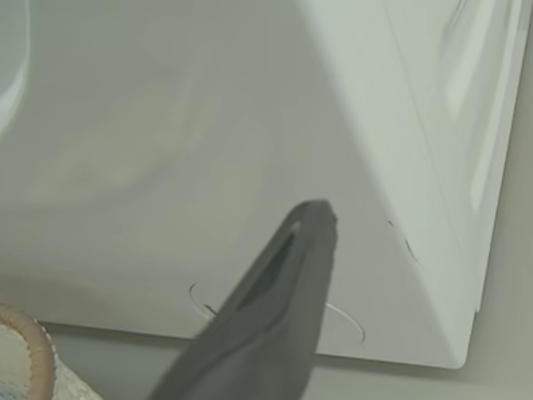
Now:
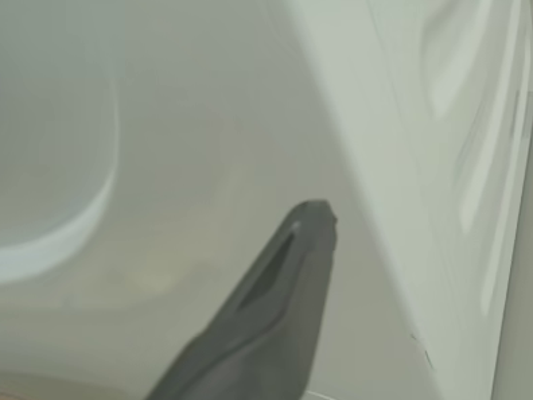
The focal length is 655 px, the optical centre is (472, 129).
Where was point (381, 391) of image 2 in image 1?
[360, 288]
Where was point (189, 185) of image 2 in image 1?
[115, 47]
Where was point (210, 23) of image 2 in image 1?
out of view
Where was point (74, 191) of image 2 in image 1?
out of view
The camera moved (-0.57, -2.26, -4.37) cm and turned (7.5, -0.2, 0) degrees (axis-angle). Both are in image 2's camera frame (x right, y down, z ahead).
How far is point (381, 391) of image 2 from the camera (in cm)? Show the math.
Same point in image 1: (360, 288)
Lens distortion: small
Without the rotation = (360, 288) rotated by (-7.5, 0.2, 0) degrees = (358, 382)
Disparity in x = 358 - 381 = -23 px
Pixels from centre = 358 - 472 = -114 px
Depth = (focal length * move right - pixels from centre * move ahead) / disparity = (655 * (-0.57) - (-114) * (-4.37)) / (-23) = (-373.35 - 498.18) / (-23) = -871.53 / (-23) = 37.9 cm
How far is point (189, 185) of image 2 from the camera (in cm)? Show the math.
Same point in image 1: (115, 47)
Lens distortion: small
Without the rotation = (115, 47) rotated by (-7.5, 0.2, 0) degrees = (121, 133)
Disparity in x = 121 - 189 = -68 px
Pixels from centre = 121 - 472 = -351 px
Depth = (focal length * move right - pixels from centre * move ahead) / disparity = (655 * (-0.57) - (-351) * (-4.37)) / (-68) = (-373.35 - 1533.87) / (-68) = -1907.22 / (-68) = 28.0 cm
